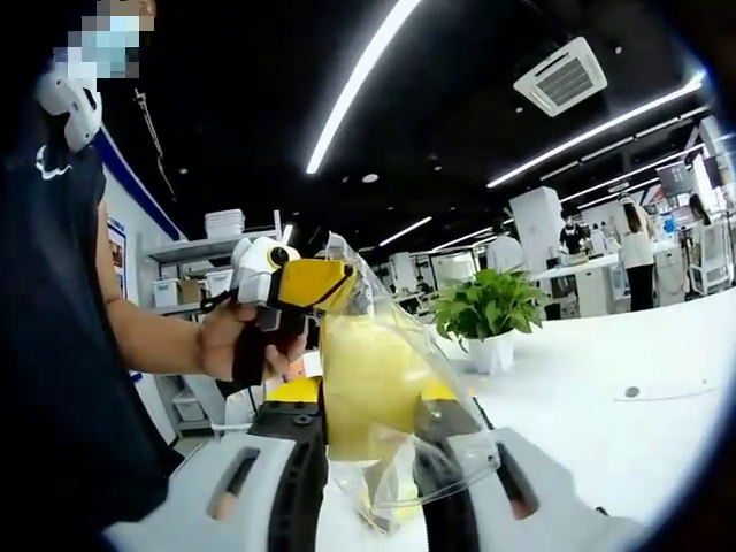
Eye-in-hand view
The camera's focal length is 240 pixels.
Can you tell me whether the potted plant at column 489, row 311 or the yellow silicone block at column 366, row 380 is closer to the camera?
the yellow silicone block
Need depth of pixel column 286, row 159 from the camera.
269.5 cm
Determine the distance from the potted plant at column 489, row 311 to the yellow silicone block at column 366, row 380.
56.3 cm
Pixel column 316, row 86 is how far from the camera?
166.8 cm
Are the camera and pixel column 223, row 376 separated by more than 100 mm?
yes
